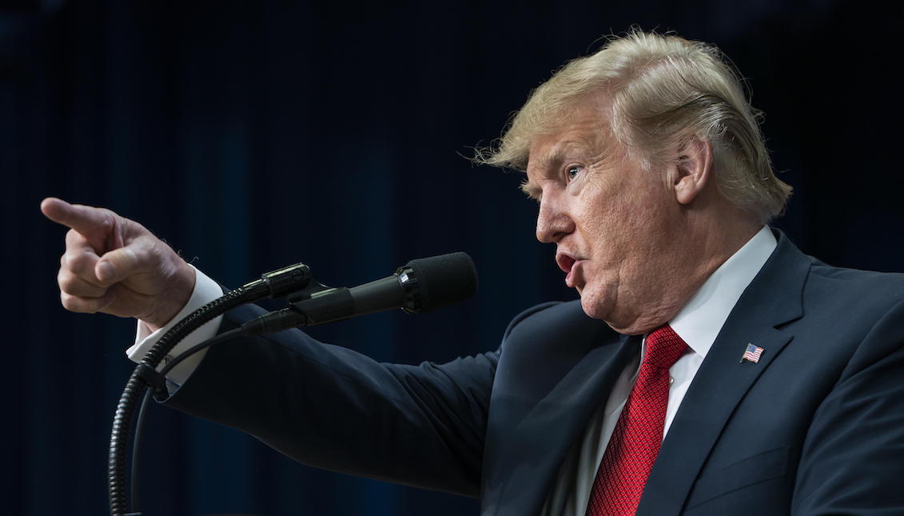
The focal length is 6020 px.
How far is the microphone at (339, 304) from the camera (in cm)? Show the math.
Opposite edges: (242, 326), (478, 283)
Physical size parallel to the image plane ≈ 19.1 cm
Apparent size = √((478 - 242)² + (326 - 283)²) = 240 px
Distance = focal length × physical size / apparent size = 6020 × 19.1 / 240 = 479.1 cm
